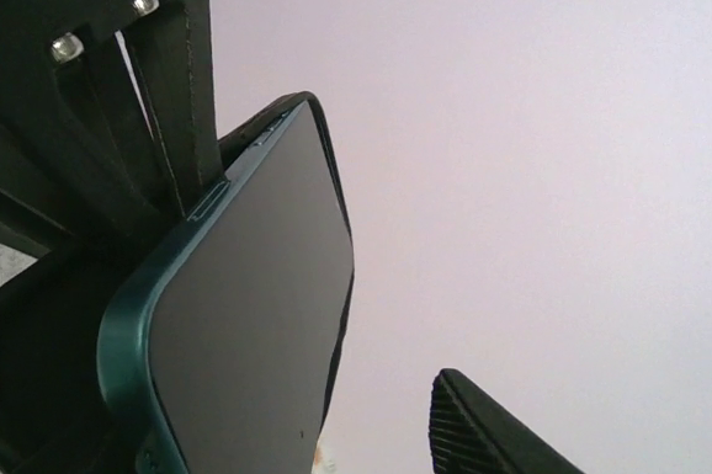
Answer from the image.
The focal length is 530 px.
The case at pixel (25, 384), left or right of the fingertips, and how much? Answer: It's 44 mm to the left.
